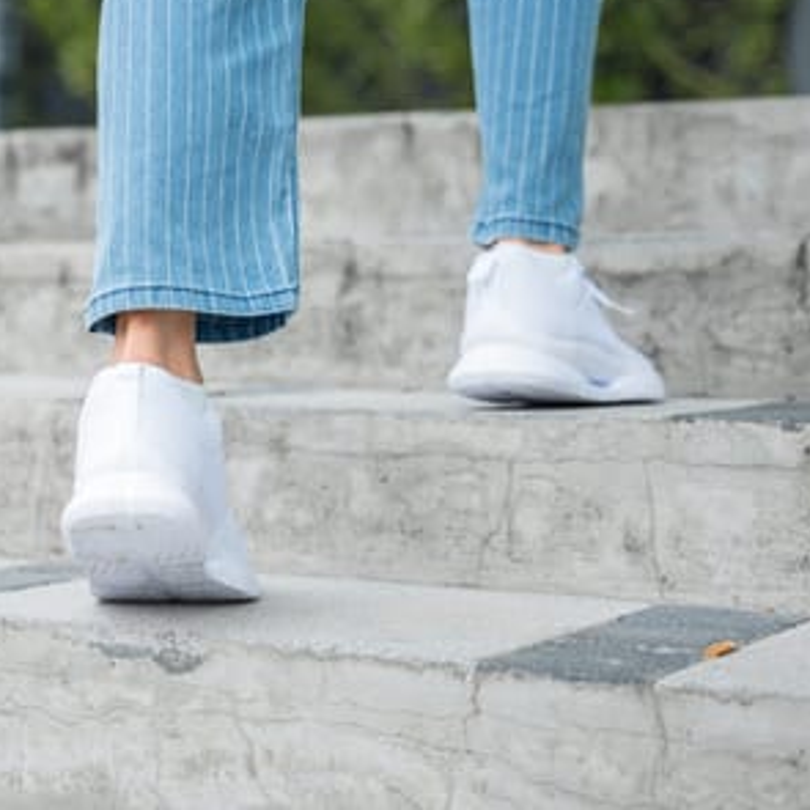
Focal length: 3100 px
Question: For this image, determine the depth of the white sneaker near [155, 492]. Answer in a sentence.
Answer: By my estimate, the white sneaker near [155, 492] is 2.04m from the camera.

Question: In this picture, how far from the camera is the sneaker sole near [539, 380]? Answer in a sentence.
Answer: Along the camera's viewing axis, the sneaker sole near [539, 380] is 2.42m out.

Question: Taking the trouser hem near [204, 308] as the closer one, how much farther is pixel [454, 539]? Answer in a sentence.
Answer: Pixel [454, 539] is more remote from the camera than the trouser hem near [204, 308] by 0.31m.

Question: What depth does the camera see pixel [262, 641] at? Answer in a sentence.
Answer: Seen from the camera, pixel [262, 641] lies at a depth of 2.08m.

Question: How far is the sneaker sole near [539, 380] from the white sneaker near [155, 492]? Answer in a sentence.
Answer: The 3D distance between the sneaker sole near [539, 380] and the white sneaker near [155, 492] comes to 0.48m.

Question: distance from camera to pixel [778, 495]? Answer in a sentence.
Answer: The z-distance from the camera to pixel [778, 495] is 2.23m.

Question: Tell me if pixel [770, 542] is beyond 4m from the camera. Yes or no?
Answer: no

